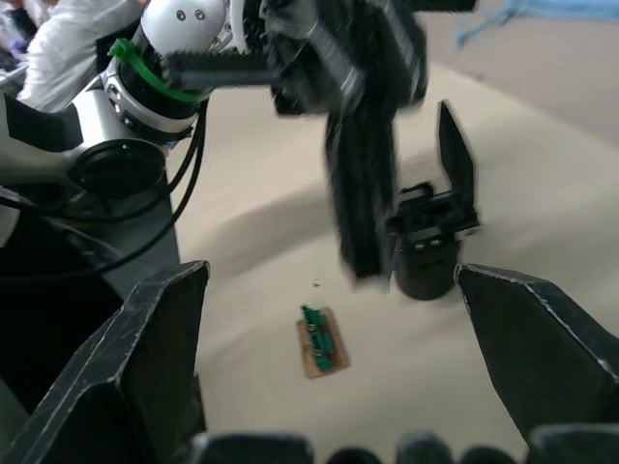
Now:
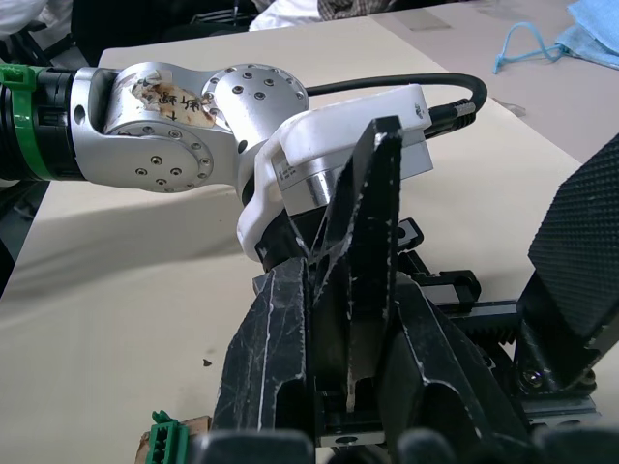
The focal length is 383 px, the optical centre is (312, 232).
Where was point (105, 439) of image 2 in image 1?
[278, 329]
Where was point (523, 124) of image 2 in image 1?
[483, 86]
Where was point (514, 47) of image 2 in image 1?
[470, 21]
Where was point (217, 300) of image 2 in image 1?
[309, 253]
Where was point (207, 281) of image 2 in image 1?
[300, 246]
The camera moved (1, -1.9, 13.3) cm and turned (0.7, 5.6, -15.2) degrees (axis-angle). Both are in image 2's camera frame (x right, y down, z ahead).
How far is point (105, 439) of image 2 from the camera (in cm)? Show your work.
Same point in image 1: (278, 329)
Lens distortion: small
With the camera's turn undone = (278, 329) rotated by (-0.7, -5.6, 15.2) degrees = (215, 318)
Shift in y = 318 − 439 = -121 px
Pixels from centre = 318 − 232 = 86 px
Depth = (focal length × move down − pixels from centre × move ahead) / shift = (383 × (-1.9) − 86 × 13.3) / (-121) = (-727.7 − 1143.8) / (-121) = -1871.5 / (-121) = 15.5 cm
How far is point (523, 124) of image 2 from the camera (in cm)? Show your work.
Same point in image 1: (483, 86)
Lens distortion: small
With the camera's turn undone = (483, 86) rotated by (-0.7, -5.6, 15.2) degrees = (469, 140)
Shift in x = 469 − 523 = -54 px
Pixels from centre = 469 − 312 = 157 px
Depth = (focal length × move right − pixels from centre × move ahead) / shift = (383 × 1 − 157 × 13.3) / (-54) = (383 − 2088.1) / (-54) = -1705.1 / (-54) = 31.6 cm
